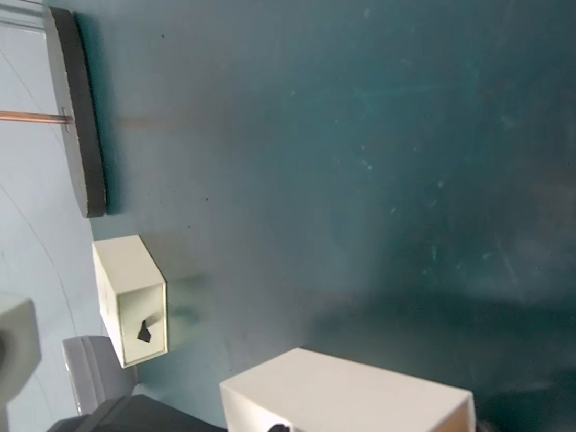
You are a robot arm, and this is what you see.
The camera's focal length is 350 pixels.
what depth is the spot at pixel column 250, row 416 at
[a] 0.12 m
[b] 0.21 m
a
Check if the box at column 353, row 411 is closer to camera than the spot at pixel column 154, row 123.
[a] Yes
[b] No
a
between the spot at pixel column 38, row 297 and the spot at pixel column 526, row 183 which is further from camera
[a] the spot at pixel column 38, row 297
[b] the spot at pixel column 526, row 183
a
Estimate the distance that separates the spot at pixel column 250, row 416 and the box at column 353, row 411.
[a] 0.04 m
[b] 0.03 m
a
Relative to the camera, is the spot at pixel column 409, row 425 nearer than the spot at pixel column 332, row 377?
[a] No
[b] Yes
b
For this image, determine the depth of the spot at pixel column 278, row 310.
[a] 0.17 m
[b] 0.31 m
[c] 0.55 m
a
